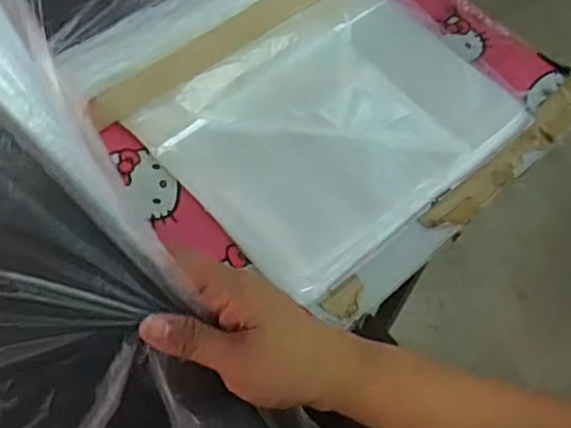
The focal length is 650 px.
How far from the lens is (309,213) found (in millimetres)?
627

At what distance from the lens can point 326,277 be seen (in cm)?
59.7

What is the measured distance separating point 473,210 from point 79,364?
42.1 centimetres

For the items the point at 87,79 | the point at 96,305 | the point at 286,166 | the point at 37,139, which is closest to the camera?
the point at 37,139

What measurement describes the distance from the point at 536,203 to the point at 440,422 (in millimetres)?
1214

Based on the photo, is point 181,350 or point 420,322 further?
point 420,322

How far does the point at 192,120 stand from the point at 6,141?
36.7cm

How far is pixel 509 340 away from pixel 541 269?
25.8 cm

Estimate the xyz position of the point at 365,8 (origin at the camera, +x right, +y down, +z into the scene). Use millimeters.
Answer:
(90, -232, 732)

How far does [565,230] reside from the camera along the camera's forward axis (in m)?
1.43

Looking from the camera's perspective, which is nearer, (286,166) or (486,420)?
(486,420)

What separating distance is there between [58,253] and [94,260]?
0.02 metres

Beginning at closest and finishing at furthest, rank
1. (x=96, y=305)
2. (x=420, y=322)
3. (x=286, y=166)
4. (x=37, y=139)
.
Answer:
(x=37, y=139)
(x=96, y=305)
(x=286, y=166)
(x=420, y=322)

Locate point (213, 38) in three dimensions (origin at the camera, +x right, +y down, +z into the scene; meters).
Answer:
(-0.078, -0.189, 0.693)

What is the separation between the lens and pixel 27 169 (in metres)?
0.30

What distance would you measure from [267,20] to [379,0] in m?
0.13

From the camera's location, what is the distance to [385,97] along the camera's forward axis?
0.68 metres

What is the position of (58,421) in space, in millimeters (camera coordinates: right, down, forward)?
(-121, 110, 345)

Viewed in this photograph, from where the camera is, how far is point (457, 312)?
135.4 centimetres

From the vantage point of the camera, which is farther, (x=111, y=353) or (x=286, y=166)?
(x=286, y=166)

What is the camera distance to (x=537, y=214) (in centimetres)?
147.6

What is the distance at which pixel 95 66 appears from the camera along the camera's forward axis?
58.7 centimetres

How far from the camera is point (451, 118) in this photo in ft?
2.28
